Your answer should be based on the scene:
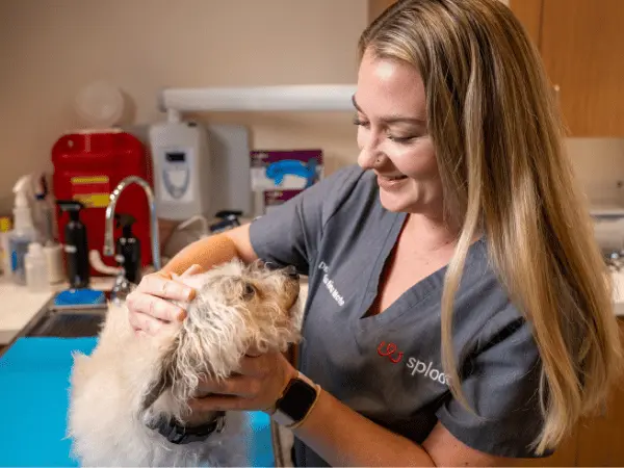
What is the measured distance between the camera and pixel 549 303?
0.87 m

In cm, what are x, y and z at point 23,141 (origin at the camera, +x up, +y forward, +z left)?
(36, 220, 111)

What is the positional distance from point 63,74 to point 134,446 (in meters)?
1.68

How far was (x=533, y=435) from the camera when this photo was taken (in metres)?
0.91

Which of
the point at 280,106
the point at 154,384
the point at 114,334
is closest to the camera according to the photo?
the point at 154,384

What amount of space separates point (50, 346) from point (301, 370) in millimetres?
835

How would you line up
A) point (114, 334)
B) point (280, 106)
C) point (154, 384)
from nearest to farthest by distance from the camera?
1. point (154, 384)
2. point (114, 334)
3. point (280, 106)

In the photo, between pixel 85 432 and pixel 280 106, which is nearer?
pixel 85 432

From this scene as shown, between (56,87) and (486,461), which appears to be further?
(56,87)

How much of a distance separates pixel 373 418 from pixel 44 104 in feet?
5.95

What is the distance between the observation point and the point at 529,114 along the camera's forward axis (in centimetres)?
88

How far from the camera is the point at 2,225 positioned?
2131mm

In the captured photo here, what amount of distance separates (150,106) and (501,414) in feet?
5.88

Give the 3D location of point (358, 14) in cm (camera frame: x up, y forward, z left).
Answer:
(84, 218, -18)

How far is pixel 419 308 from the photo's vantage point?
3.37 feet

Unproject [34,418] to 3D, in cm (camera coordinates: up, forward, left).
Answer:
(-41, 125, 61)

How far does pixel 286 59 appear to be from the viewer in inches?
86.9

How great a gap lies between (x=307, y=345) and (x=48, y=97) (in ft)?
5.26

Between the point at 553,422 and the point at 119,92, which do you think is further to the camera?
the point at 119,92

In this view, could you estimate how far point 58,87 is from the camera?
2170 mm

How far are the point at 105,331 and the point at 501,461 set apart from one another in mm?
743

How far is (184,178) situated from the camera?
6.97 ft

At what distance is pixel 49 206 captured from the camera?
7.34 feet
